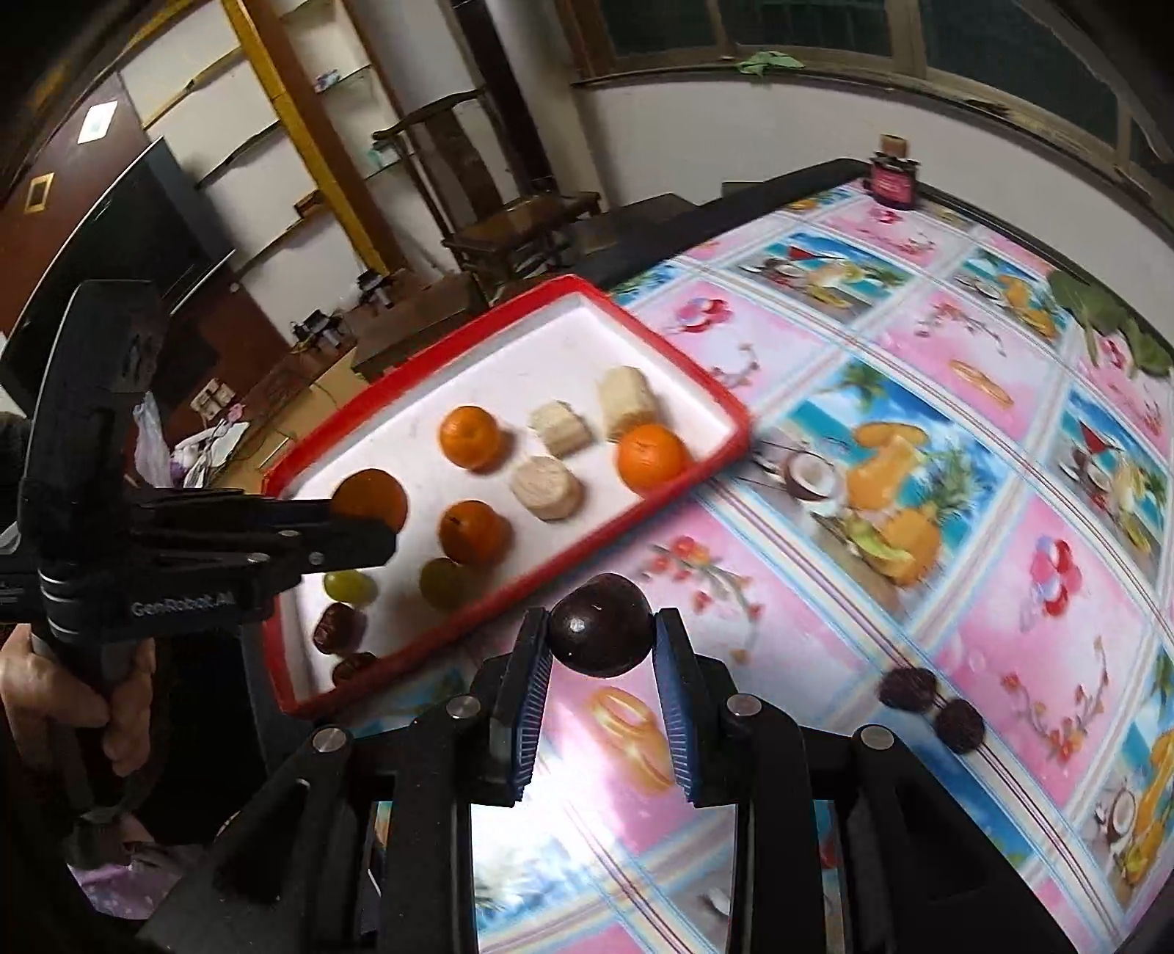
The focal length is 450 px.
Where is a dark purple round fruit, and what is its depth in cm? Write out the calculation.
Location: (601, 630)
Edge pixels: (558, 658), (646, 600)
Size in the image = √((646 − 558)² + (658 − 600)²) = 105 px
True size ≈ 2.8 cm
Depth = focal length × true size ÷ size in the image = 450 × 2.8 ÷ 105 = 12.0 cm
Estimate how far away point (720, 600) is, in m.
0.20
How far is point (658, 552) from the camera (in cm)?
21.7
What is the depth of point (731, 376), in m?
0.27
